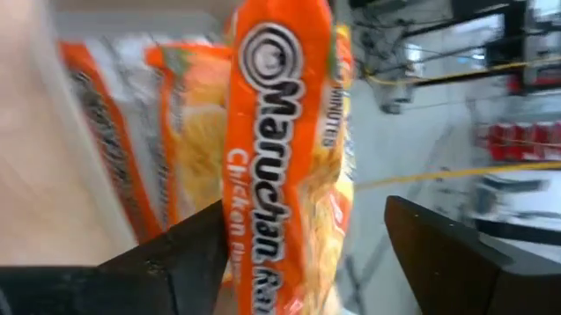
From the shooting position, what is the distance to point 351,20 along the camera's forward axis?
2.076m

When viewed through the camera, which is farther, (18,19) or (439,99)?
(439,99)

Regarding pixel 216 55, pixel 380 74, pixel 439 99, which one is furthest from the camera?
pixel 439 99

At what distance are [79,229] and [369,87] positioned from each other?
2.384 meters

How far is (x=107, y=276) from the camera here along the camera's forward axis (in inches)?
1.60

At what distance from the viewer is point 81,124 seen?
0.121 metres

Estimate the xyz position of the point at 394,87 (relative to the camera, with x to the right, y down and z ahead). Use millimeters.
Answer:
(1053, -649, 2624)

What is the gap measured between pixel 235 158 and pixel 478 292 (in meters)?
0.066

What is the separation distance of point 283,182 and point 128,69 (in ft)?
0.315

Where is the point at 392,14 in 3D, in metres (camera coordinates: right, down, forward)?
(0.927, -1.187, 2.341)

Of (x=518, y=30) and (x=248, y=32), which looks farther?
(x=518, y=30)

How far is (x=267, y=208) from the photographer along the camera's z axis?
0.084 meters

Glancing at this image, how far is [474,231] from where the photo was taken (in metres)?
0.072

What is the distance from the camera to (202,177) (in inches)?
4.82

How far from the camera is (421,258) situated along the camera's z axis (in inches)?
3.24

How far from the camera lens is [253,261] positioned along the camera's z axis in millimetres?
90

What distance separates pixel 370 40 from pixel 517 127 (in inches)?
138.69

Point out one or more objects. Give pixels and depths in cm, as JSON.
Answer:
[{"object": "orange Maruchan packet", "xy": [284, 166], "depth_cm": 8.1}]
